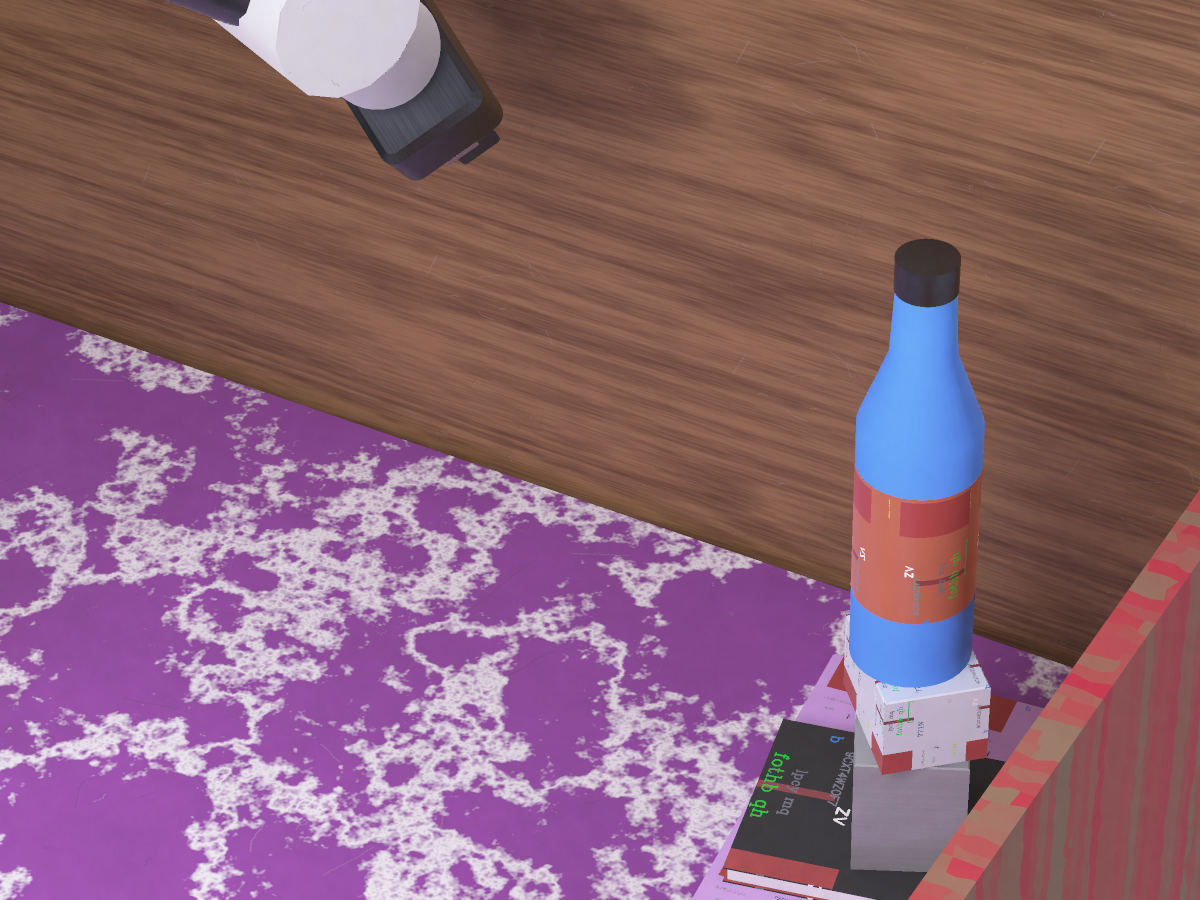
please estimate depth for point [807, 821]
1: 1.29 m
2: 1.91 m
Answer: 2
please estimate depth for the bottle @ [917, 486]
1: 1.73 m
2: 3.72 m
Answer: 1
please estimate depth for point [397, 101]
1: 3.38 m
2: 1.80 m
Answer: 2
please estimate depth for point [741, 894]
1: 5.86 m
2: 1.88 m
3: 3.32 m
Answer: 2
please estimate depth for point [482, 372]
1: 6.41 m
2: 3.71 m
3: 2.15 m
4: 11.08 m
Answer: 3
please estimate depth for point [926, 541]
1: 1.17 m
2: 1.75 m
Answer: 2
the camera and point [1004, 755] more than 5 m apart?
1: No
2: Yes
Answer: 1
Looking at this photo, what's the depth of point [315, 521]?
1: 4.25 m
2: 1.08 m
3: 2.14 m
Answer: 3
